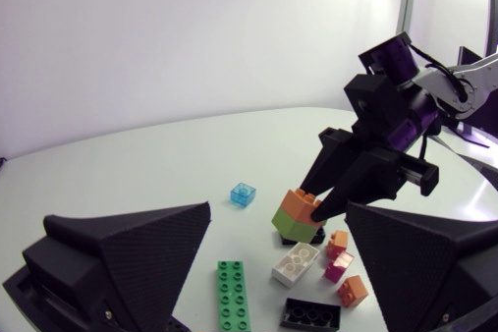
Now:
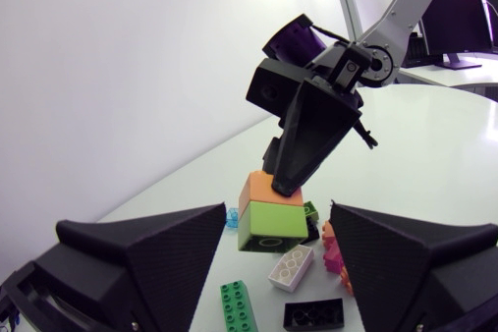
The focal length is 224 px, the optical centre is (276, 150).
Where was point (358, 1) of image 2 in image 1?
hidden
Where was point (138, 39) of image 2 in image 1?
out of view
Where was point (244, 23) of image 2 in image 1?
[303, 11]
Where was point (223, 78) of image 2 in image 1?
[262, 53]
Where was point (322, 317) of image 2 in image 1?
[320, 320]
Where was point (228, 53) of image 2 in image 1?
[277, 32]
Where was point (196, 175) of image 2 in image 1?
[203, 135]
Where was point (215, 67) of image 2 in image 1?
[260, 39]
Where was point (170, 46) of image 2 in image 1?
[229, 0]
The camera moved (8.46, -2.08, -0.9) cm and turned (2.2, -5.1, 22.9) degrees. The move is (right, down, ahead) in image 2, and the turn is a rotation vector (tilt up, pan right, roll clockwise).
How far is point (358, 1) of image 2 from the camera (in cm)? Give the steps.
In image 1: hidden, so can't triangulate
Estimated depth: about 131.2 cm
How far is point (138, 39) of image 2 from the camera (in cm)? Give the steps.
In image 1: out of view, so can't triangulate
Estimated depth: about 52.5 cm
